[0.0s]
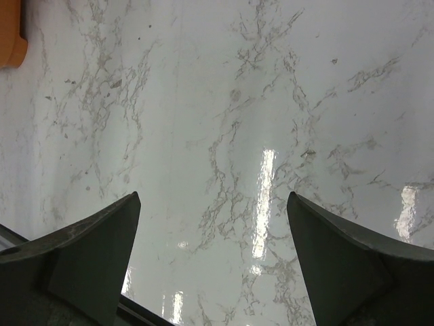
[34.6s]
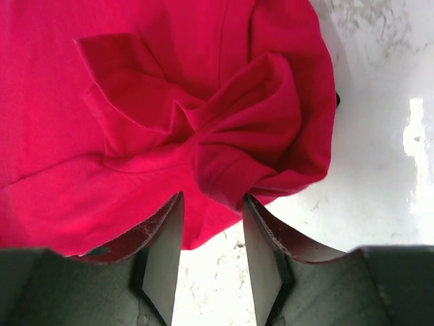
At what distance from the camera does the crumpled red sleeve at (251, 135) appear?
around 149 millimetres
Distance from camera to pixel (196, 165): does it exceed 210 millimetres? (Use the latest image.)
no
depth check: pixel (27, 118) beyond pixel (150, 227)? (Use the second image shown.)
yes
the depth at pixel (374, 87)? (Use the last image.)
around 135 millimetres
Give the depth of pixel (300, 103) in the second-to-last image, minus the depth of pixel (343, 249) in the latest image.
68 millimetres
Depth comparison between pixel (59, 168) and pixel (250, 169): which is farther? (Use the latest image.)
pixel (59, 168)
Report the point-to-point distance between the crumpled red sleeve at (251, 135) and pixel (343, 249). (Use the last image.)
around 98 millimetres
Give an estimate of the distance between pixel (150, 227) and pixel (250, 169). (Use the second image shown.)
around 66 millimetres
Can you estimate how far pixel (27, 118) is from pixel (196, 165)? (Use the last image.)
around 271 millimetres
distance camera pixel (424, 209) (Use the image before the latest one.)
around 194 millimetres
